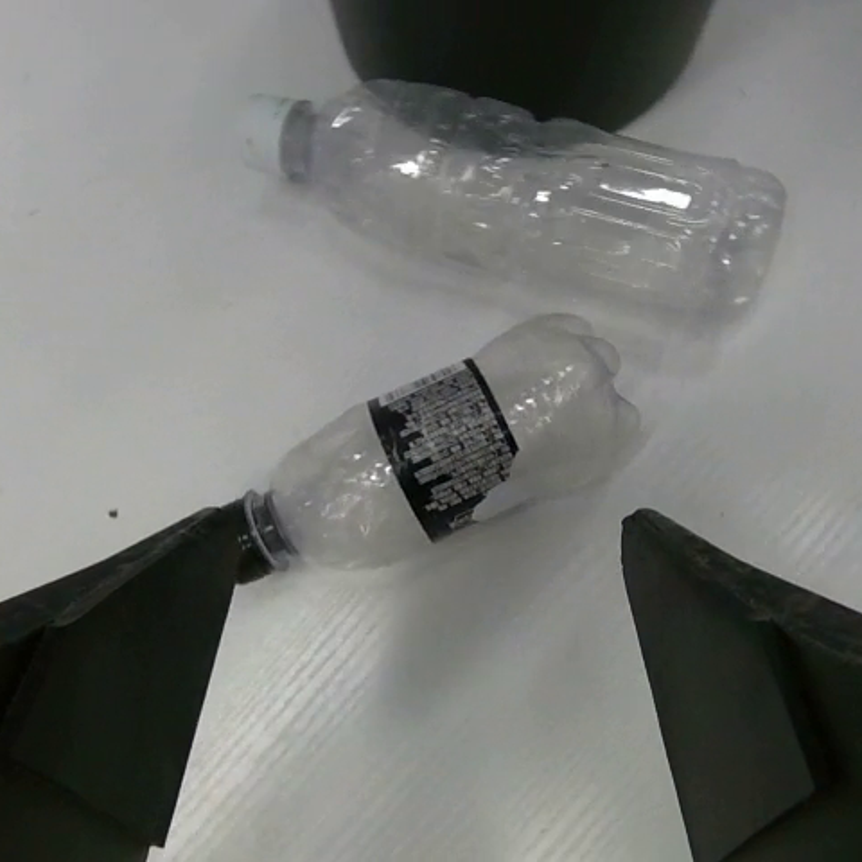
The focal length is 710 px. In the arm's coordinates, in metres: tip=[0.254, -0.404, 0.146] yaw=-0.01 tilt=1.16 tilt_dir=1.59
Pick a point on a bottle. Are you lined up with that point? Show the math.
Bottle: pixel (519, 422)
Going straight down, the gripper lands at: (461, 571)
Offset right in the picture ≈ 0.024 m
Offset up in the picture ≈ 0.044 m
Picture right, in the arm's axes = (cos(yaw), sin(yaw)) = (cos(-0.01), sin(-0.01)) = (1.000, -0.010)
Picture up, in the arm's axes = (-sin(yaw), cos(yaw)) = (0.010, 1.000)
Move = offset right * picture right + offset up * picture up = 0.024 * (1.000, -0.010) + 0.044 * (0.010, 1.000) = (0.024, 0.044) m
Target = tip + move = (0.254, -0.404) + (0.024, 0.044) = (0.278, -0.360) m
Length of the move = sqrt(0.024^2 + 0.044^2) = 0.050 m
Lined up (within 0.02 m)? 0.050 >= 0.02, so no
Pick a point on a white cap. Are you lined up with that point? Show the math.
White cap: pixel (264, 115)
Going straight down, the gripper lands at: (461, 571)
Offset right in the picture ≈ -0.084 m
Offset up in the picture ≈ 0.197 m
Picture right, in the arm's axes = (cos(yaw), sin(yaw)) = (cos(-0.01), sin(-0.01)) = (1.000, -0.010)
Picture up, in the arm's axes = (-sin(yaw), cos(yaw)) = (0.010, 1.000)
Move = offset right * picture right + offset up * picture up = -0.084 * (1.000, -0.010) + 0.197 * (0.010, 1.000) = (-0.082, 0.198) m
Target = tip + move = (0.254, -0.404) + (-0.082, 0.198) = (0.172, -0.206) m
Length of the move = sqrt((-0.082)^2 + 0.198^2) = 0.214 m
Lined up (within 0.02 m)? 0.214 >= 0.02, so no
